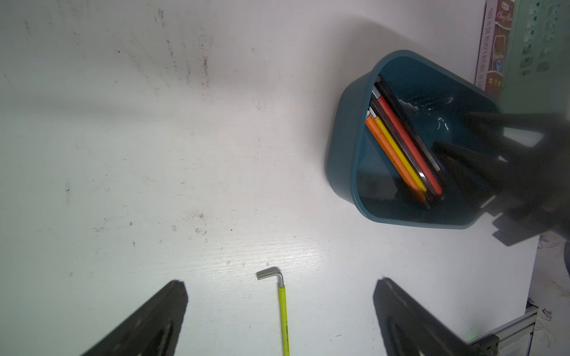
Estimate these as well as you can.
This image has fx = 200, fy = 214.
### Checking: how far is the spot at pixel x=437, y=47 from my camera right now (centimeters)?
That's 29.9 cm.

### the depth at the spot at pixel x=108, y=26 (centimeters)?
It's 16.5 cm away.

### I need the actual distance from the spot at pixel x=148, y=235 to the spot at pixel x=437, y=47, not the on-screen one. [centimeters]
It's about 44.6 cm.

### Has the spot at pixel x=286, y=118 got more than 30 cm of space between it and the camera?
No.

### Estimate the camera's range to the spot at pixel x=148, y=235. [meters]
It's 0.195 m away.

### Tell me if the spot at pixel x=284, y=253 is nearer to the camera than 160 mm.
No.

